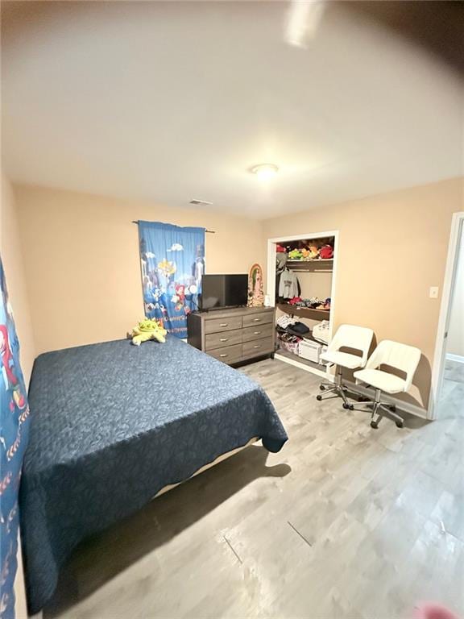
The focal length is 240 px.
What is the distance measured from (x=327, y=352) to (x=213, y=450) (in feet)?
6.54

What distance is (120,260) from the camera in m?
2.97

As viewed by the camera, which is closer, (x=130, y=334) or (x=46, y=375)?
(x=46, y=375)

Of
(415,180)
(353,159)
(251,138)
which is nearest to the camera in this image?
(251,138)

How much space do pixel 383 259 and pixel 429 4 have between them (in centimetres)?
232

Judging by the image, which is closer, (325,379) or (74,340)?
(74,340)

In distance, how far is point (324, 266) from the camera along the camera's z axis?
4004 mm

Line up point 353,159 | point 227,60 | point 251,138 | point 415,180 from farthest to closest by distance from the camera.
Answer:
point 415,180 → point 353,159 → point 251,138 → point 227,60

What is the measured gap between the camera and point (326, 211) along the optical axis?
3.20 m

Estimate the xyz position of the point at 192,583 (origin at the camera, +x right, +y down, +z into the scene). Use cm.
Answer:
(-20, 135, 117)

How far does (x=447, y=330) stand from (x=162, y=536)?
2951 millimetres

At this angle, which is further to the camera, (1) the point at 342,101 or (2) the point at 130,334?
(2) the point at 130,334

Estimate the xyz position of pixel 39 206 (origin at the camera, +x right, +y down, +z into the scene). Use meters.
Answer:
(-1.99, -1.06, 2.46)

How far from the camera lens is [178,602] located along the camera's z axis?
1100 millimetres

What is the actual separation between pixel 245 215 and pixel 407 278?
8.04 feet

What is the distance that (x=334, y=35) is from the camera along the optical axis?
81 cm

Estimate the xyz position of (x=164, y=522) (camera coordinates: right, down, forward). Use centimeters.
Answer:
(-41, 130, 146)

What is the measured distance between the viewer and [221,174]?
208 centimetres

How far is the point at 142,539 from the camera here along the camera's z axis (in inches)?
53.6

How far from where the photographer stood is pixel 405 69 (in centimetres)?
96

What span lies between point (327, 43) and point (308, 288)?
12.1ft

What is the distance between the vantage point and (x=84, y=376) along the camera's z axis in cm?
201

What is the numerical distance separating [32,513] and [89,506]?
23cm
